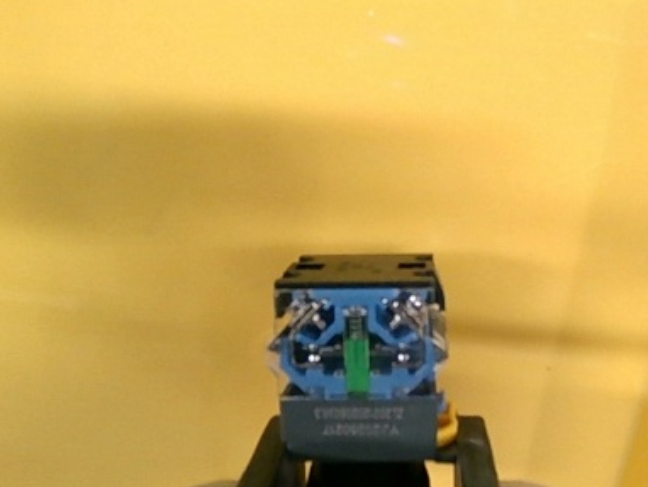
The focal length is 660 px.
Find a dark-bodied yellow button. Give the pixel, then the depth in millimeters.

(362,360), 139 mm

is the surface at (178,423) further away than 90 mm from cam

yes

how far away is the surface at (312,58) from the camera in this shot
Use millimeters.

165 mm

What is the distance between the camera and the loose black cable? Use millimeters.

I can't tell, because I don't see any loose black cable.

